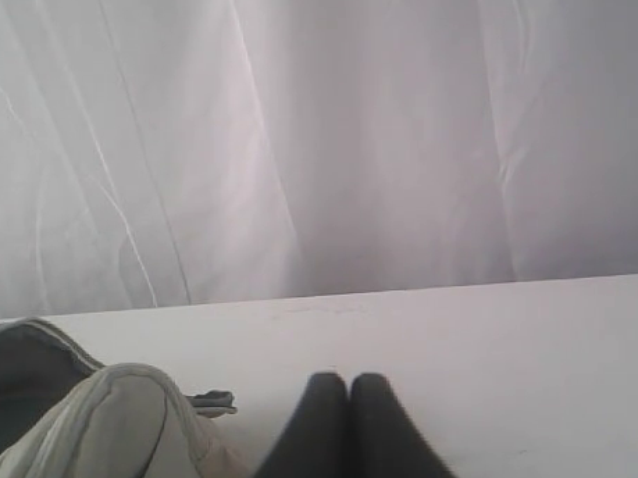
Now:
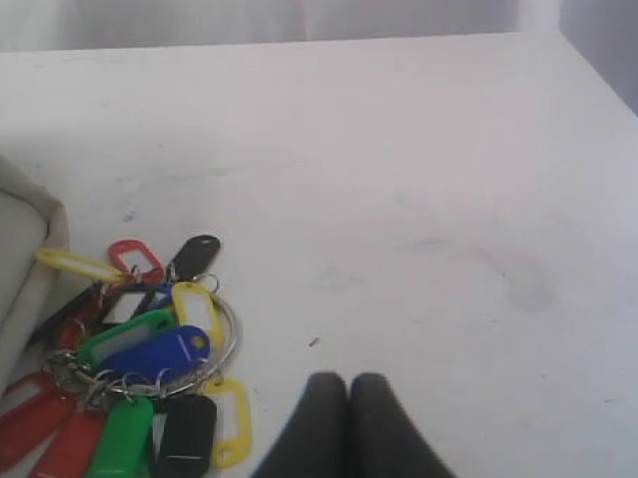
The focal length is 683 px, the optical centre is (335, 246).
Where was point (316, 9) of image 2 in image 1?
[522, 247]
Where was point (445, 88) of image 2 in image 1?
out of view
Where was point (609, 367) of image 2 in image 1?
out of view
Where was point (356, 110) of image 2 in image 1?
[579, 383]
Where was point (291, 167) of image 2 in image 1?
[517, 462]
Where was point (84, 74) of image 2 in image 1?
[309, 326]
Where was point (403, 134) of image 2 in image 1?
[636, 421]
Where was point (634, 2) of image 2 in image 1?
out of view
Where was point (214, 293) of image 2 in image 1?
out of view
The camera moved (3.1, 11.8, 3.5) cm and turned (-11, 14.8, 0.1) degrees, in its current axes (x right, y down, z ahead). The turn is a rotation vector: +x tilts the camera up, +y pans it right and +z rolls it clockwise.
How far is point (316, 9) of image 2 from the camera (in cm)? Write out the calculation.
In image 1: (522, 247)
Lens distortion: small
With the camera's turn undone = (522, 247) rotated by (11, -14.8, -0.1) degrees = (342, 116)
Shift in y = 116 − 9 = 107 px
Pixels from centre = 116 − 246 = -130 px
Depth = (focal length × move down − pixels from centre × move ahead) ÷ shift = (683 × 11.8 − (-130) × 3.5) ÷ 107 = (8059.4 − (-455)) ÷ 107 = 8514.4 ÷ 107 = 79.6 cm
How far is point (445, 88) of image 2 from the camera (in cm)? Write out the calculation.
In image 1: out of view, so can't triangulate
Depth ≈ 63.7 cm
